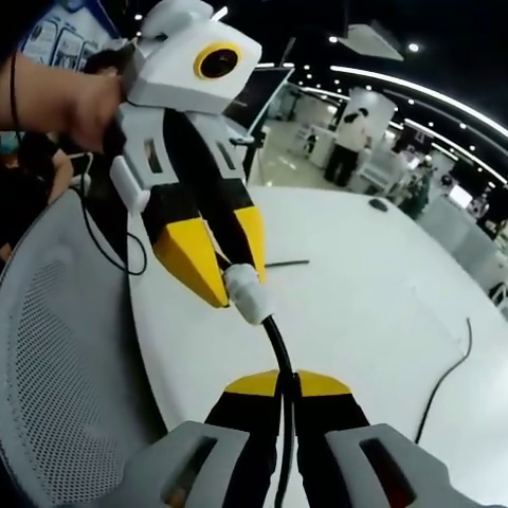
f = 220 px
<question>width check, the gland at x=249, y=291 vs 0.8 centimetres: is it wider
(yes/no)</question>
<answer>Yes</answer>
